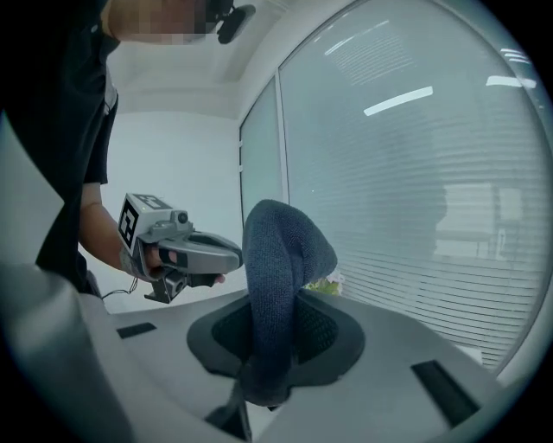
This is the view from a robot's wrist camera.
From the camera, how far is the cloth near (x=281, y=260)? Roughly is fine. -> 3 inches
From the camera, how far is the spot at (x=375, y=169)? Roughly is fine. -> 14 inches
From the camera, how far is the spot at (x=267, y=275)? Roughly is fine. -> 3 inches
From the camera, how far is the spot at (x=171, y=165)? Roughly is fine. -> 45 inches
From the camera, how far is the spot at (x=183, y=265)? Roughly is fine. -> 5 inches
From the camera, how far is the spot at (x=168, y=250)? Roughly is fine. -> 5 inches
